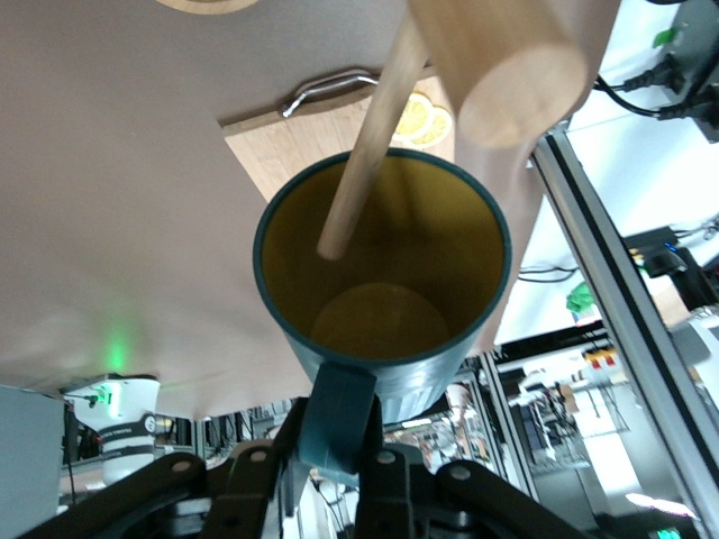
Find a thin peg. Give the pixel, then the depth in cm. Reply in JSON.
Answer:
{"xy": [371, 146], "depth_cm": 12.6}

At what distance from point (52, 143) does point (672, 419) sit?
25.42 inches

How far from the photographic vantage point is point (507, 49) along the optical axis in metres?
0.07

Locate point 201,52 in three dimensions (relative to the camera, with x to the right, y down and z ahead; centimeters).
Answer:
(-13.6, -18.8, 36.5)

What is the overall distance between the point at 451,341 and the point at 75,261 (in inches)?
24.89

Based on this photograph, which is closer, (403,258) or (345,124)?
(403,258)

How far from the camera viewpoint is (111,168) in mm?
460

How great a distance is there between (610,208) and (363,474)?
861 mm

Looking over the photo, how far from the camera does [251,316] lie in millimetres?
900

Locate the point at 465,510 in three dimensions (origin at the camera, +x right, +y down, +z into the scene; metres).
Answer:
(0.024, 0.056, 0.102)

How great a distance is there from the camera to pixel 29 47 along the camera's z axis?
334 millimetres

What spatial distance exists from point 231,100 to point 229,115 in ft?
0.06

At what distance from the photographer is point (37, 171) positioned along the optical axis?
1.452 feet

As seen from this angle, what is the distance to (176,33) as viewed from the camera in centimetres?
34.7

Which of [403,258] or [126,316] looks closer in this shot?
[403,258]

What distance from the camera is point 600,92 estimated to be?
0.53 metres

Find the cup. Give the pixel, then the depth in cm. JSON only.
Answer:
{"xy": [383, 292], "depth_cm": 21.9}

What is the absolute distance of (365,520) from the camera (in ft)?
0.28

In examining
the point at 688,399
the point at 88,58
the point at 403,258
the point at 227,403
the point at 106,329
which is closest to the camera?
the point at 403,258
